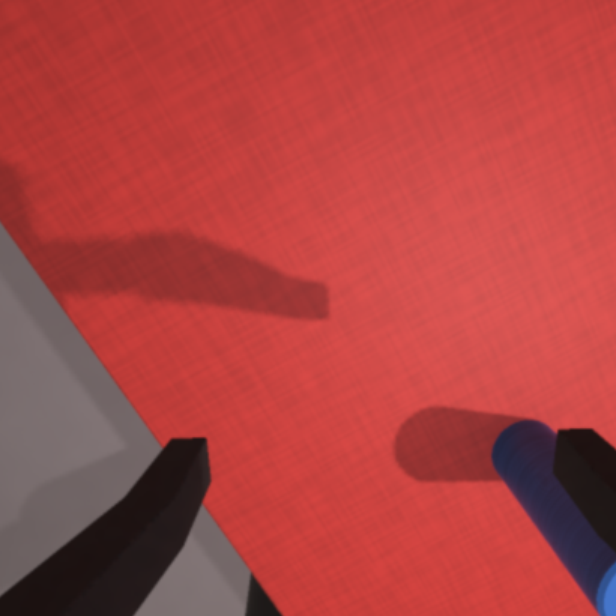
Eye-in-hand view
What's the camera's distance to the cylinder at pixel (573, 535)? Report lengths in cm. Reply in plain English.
The estimated depth of the cylinder at pixel (573, 535) from the camera is 16.0 cm.
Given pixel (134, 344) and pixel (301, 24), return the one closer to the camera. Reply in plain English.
Of pixel (134, 344) and pixel (301, 24), nearest the camera position is pixel (301, 24).
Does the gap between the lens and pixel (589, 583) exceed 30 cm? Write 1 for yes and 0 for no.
0
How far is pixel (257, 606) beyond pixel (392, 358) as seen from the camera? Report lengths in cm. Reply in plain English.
Behind pixel (392, 358), at a greater camera distance, sits pixel (257, 606), by 18.3 cm.
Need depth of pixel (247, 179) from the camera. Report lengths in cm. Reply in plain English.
From where the picture was taken, pixel (247, 179) is about 19.9 cm away.
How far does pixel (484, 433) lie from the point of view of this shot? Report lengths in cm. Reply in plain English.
Pixel (484, 433) sits 22.8 cm from the camera.
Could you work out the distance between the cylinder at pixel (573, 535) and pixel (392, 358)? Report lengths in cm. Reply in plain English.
The real-world distance between the cylinder at pixel (573, 535) and pixel (392, 358) is approximately 9.9 cm.
